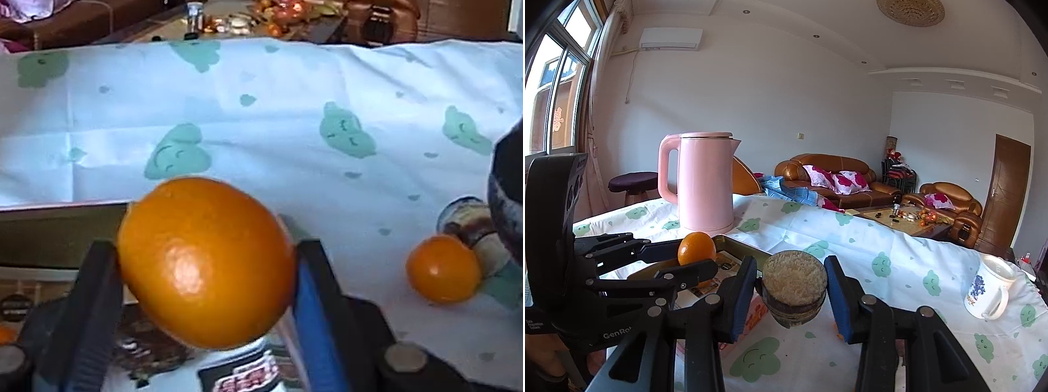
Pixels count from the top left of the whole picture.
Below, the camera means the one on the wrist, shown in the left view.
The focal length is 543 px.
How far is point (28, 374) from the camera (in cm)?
7.4
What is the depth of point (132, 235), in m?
0.11
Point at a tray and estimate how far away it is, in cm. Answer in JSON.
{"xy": [9, 223], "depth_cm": 26.0}
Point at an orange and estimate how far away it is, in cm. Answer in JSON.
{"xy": [207, 262], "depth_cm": 10.2}
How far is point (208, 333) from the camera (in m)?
0.10
